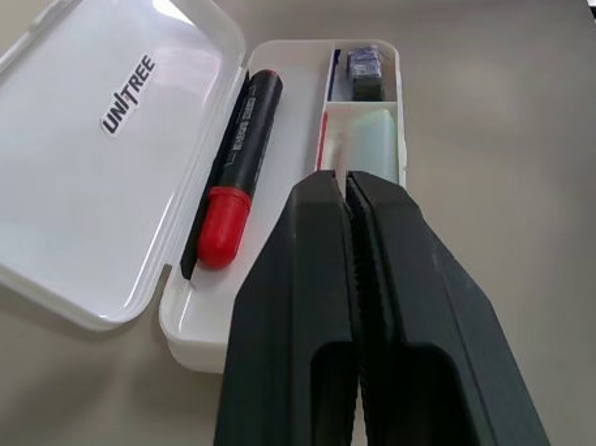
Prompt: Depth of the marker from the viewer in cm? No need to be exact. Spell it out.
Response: twenty-one centimetres

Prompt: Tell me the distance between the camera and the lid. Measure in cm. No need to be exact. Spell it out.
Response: eighteen centimetres

